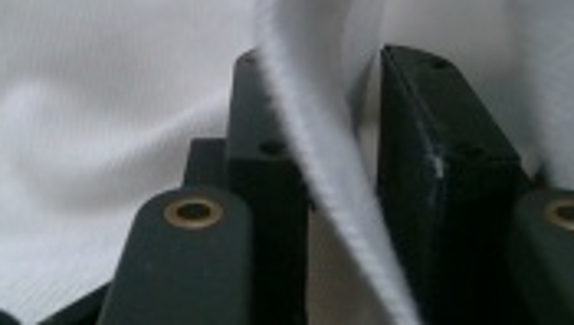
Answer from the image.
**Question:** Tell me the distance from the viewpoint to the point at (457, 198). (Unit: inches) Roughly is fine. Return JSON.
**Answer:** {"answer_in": 3}

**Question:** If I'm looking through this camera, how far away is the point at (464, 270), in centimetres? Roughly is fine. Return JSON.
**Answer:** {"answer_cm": 8}

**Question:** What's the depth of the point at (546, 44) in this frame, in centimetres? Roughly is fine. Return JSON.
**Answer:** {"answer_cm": 9}

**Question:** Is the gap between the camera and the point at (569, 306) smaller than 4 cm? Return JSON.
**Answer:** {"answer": false}

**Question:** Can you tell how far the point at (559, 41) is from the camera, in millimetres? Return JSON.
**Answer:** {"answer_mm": 86}

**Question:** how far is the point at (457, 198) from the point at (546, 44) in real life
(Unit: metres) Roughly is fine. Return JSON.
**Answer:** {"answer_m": 0.02}

